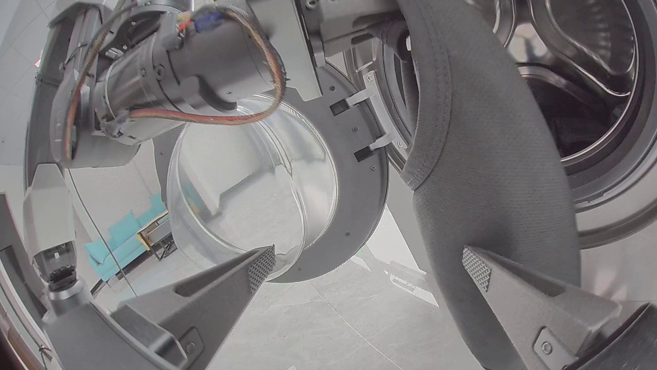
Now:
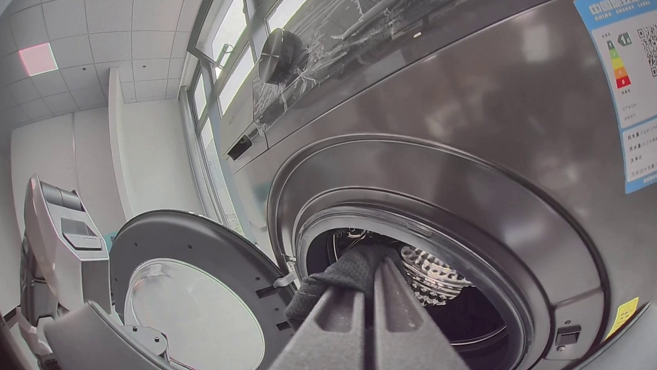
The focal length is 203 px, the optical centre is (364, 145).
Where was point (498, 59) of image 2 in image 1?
out of view
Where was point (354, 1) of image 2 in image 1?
out of view
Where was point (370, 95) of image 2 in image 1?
out of view
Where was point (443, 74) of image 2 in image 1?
out of view
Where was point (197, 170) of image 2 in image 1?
hidden
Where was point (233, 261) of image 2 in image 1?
hidden
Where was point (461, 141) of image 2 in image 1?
out of view
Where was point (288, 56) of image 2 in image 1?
out of view
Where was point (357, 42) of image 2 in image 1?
out of view
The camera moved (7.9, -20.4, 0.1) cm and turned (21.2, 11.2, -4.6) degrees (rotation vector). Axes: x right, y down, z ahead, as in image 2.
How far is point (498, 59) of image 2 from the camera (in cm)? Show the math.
Same point in image 1: out of view, so can't triangulate
Depth ≈ 9.4 cm
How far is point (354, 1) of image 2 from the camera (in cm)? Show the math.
Same point in image 1: out of view, so can't triangulate
Depth ≈ 13.3 cm
